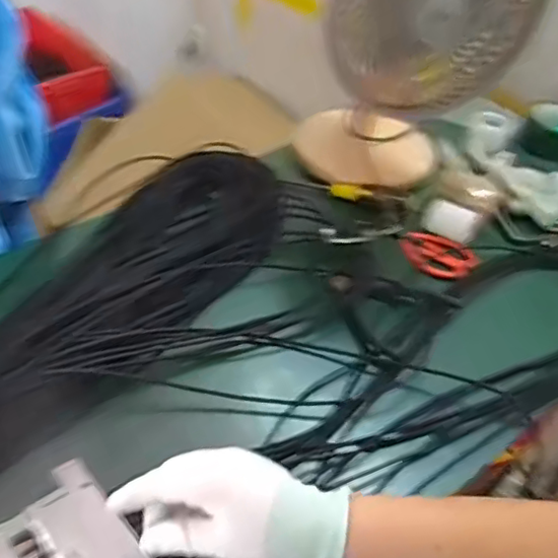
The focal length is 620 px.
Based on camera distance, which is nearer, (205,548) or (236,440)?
(205,548)

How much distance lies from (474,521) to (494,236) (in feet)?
1.76

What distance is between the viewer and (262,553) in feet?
1.15

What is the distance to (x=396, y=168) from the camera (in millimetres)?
914

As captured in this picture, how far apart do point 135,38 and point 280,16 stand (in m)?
0.53

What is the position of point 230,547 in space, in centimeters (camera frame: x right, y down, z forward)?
(-3.0, 16.6, 35.8)

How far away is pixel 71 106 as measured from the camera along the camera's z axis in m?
2.16

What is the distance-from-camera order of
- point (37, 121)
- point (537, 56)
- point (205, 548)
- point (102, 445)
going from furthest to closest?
point (537, 56) > point (37, 121) > point (102, 445) > point (205, 548)

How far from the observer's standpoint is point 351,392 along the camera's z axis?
1.937 ft

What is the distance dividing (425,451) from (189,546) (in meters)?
0.26

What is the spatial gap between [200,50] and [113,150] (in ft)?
1.36

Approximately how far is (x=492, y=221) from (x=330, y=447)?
426 mm

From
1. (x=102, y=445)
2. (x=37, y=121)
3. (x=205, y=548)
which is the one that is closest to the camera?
(x=205, y=548)

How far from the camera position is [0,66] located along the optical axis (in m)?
0.65

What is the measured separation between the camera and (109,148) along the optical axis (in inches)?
65.09

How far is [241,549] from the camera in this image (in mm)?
356

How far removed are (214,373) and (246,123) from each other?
3.303 ft

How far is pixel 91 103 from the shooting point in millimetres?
2146

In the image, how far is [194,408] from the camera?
0.54 metres

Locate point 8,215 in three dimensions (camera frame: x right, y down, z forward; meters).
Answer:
(-0.350, -0.078, 0.791)

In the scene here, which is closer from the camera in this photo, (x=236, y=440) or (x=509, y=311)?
(x=236, y=440)

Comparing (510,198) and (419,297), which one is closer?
(419,297)

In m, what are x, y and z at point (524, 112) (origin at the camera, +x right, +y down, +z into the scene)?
(0.365, -0.241, 1.035)
